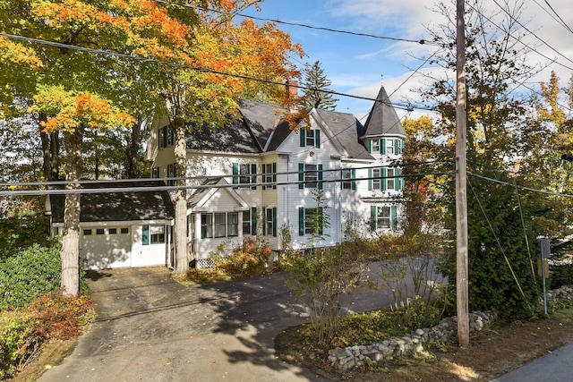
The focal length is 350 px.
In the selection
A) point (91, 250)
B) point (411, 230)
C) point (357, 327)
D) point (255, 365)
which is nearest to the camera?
point (255, 365)

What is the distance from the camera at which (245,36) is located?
1645cm

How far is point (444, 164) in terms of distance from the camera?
14.3 meters

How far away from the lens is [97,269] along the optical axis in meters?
19.4

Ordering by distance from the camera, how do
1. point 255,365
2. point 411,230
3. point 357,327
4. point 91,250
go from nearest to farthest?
point 255,365
point 357,327
point 411,230
point 91,250

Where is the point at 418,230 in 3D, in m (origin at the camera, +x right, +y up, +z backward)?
(4.92, -1.47, -13.09)

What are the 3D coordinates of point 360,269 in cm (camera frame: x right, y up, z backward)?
(201, -214, -955)

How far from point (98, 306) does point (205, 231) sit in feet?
24.5

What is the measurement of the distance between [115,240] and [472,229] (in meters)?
17.9

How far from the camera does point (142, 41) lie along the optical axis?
35.4 ft

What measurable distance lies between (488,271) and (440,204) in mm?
2993

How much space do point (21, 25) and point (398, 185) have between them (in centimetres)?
2485

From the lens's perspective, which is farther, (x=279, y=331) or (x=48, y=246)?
(x=48, y=246)

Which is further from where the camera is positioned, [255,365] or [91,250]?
[91,250]

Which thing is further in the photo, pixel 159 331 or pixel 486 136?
pixel 486 136

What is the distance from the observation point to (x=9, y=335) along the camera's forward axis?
7797 mm

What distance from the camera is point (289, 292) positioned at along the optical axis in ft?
49.9

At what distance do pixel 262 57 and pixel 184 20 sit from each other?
3999mm

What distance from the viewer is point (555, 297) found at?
45.1 ft

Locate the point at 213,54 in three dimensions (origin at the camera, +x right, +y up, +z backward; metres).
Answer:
(-2.96, 5.56, -14.26)

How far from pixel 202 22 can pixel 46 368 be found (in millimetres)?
15088

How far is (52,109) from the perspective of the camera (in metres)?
10.4

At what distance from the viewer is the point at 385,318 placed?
1109 cm
